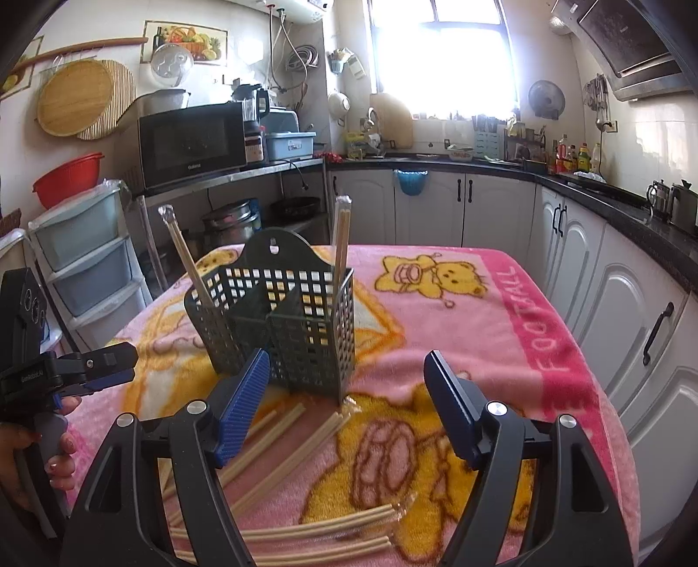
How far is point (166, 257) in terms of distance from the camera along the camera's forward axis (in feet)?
3.152

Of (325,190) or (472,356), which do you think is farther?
(325,190)

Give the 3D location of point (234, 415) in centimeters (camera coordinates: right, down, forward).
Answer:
(-3.8, 4.3, 7.8)

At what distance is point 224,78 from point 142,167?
0.942 metres

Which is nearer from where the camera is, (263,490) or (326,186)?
(263,490)

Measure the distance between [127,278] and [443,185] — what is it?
1506 mm

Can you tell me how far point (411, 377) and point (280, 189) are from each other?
1740 mm

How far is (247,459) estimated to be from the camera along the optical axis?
198 millimetres

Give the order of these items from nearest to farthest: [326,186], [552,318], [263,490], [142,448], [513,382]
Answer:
[142,448], [263,490], [513,382], [552,318], [326,186]

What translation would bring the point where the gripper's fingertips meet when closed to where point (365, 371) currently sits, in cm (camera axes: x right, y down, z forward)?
(2.1, 6.0, 16.8)

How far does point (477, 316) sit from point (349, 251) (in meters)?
0.351

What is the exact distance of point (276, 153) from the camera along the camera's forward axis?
1220mm

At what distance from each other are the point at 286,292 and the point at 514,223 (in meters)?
1.407

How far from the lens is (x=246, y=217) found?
105.5cm

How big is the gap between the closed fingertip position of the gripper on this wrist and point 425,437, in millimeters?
153

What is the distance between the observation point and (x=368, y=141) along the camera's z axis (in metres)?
1.662

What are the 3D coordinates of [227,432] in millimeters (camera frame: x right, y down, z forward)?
(-38, 46, 70)

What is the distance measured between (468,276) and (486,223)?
3.434 feet

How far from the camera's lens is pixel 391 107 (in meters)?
1.654

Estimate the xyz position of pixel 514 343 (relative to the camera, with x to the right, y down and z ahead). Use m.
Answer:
(0.227, 0.076, 0.306)

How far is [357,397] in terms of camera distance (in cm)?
26.6

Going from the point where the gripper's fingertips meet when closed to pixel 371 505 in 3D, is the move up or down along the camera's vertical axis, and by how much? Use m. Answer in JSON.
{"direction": "down", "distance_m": 0.138}

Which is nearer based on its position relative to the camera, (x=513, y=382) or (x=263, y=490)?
(x=263, y=490)

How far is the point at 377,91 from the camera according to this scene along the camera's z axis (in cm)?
170.4

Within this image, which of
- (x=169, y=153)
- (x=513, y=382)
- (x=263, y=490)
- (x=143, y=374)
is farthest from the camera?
(x=169, y=153)

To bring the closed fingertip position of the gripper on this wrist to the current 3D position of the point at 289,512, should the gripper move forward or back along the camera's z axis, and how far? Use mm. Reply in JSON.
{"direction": "forward", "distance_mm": 26}

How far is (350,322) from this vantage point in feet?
0.921
